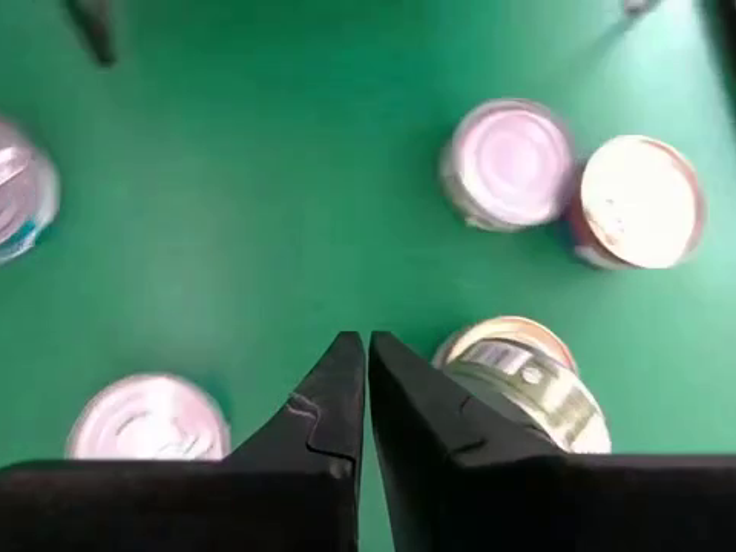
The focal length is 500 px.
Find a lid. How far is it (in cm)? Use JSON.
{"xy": [641, 190], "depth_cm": 32.3}
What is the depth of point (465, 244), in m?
0.345
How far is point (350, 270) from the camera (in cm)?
33.2
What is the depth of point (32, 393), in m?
0.298
